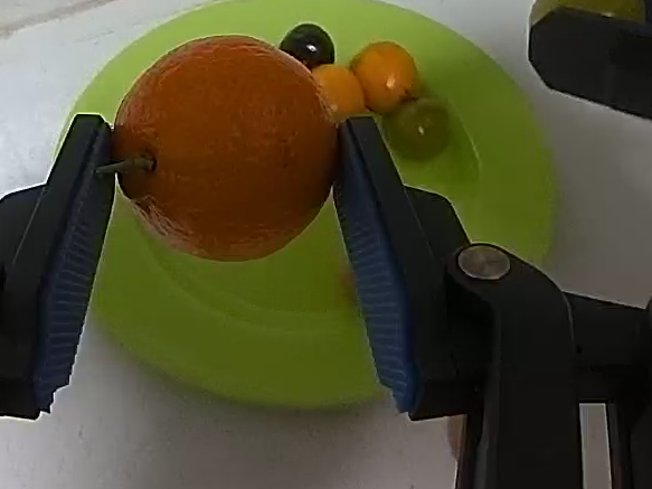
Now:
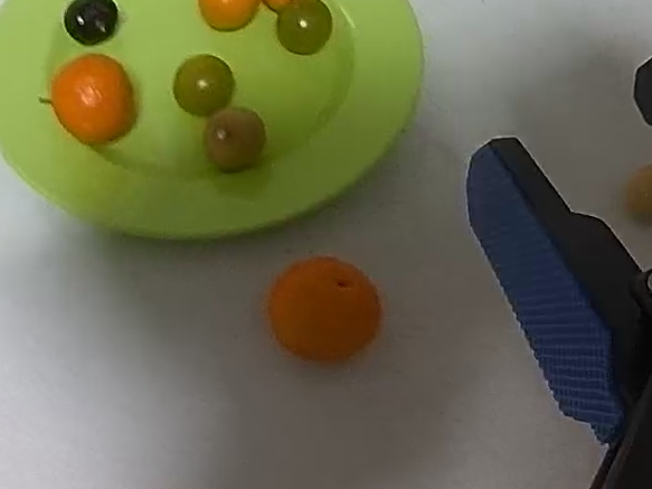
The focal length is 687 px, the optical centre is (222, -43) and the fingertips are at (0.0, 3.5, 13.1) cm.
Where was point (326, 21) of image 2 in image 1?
[443, 126]
